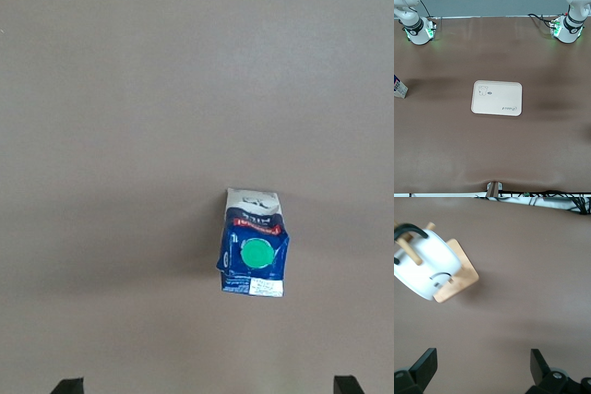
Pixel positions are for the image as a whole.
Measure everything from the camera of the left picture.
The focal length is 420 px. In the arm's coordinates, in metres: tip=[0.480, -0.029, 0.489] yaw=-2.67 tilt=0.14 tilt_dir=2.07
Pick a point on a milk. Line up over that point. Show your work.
Milk: pixel (254, 253)
Where the gripper would land: (224, 187)
Error right in the image ≈ 0.034 m
Error up in the image ≈ -0.041 m
Image right, in the arm's axes = (cos(yaw), sin(yaw)) = (cos(-2.67), sin(-2.67)) = (-0.891, -0.454)
Image up, in the arm's axes = (-sin(yaw), cos(yaw)) = (0.454, -0.891)
Move = error right * image right + error up * image up = 0.034 * (-0.891, -0.454) + (-0.041) * (0.454, -0.891) = (-0.049, 0.021) m
Goal = tip + move = (0.480, -0.029) + (-0.049, 0.021) = (0.431, -0.008) m
Distance to move = sqrt((-0.049)^2 + 0.021^2) = 0.053 m
Already lined up (within 0.02 m)? 0.053 >= 0.02, so no
